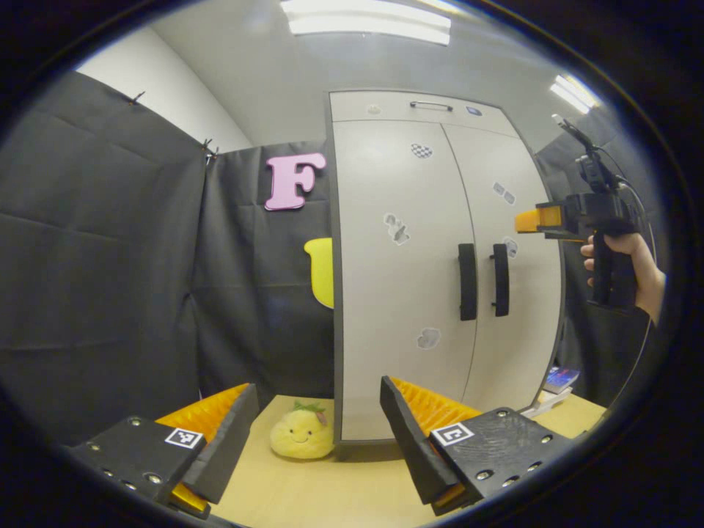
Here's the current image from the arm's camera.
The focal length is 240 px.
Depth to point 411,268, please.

Maybe 16.7 inches.

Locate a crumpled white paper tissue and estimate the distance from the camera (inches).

No crumpled white paper tissue in view, so I can't say.

